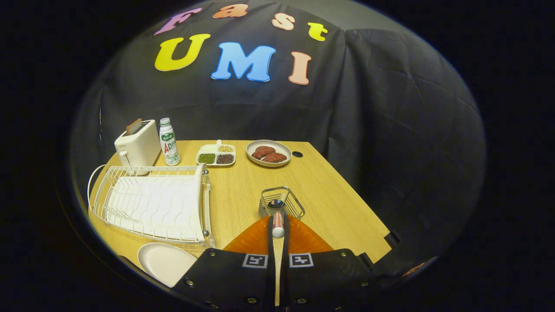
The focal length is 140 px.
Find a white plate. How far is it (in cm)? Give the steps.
Location: (280, 147)
Endpoints: (246, 148), (290, 158)
Size in the image = sqrt((290 - 246)^2 + (158 - 148)^2) = 45 px
Actual size ≈ 20.4 cm
Distance from the camera = focal length * actual size / size in the image = 140 * 20.4 / 45 = 63.5 cm
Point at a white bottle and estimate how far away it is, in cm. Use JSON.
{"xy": [170, 153], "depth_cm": 38.3}
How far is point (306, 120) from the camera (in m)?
1.002
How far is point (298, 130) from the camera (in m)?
1.023
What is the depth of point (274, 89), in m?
0.798
